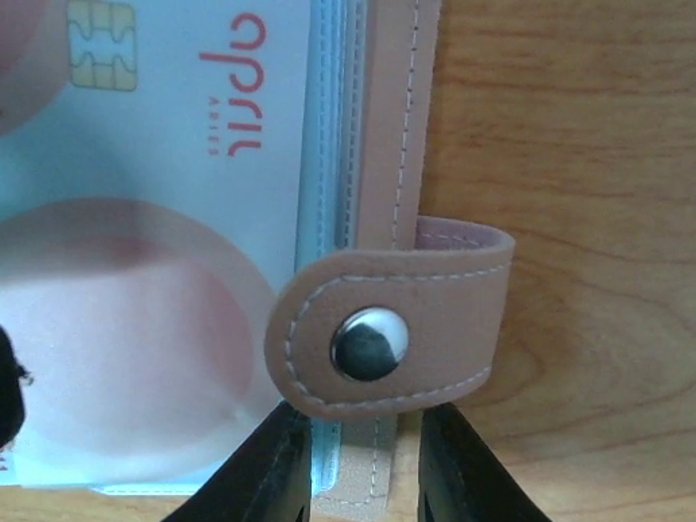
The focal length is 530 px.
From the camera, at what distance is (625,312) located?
8.7 centimetres

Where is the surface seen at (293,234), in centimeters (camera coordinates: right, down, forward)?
(-0.8, -0.4, 8.3)

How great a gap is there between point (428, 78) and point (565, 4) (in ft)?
0.07

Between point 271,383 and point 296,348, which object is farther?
point 271,383

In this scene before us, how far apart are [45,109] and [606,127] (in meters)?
0.08

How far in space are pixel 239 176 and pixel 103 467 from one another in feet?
0.19

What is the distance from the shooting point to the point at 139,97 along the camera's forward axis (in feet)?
0.25

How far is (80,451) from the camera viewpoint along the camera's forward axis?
0.09m

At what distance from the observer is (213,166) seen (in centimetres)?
7.9

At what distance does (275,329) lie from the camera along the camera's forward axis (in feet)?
0.20

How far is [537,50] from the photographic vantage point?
77mm

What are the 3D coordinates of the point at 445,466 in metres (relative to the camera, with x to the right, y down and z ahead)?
(0.013, 0.027, 0.069)

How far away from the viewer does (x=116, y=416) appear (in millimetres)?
92

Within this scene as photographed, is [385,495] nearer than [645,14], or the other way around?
[645,14]

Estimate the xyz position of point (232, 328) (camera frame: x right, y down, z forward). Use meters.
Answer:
(-0.019, 0.011, 0.087)

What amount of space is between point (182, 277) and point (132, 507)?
0.227 feet

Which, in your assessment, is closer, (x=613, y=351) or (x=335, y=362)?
(x=335, y=362)

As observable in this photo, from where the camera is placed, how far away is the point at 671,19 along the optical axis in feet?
0.24

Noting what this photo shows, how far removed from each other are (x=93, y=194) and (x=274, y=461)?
0.05 meters

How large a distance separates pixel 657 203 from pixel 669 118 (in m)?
0.01

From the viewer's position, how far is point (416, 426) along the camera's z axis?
0.10m
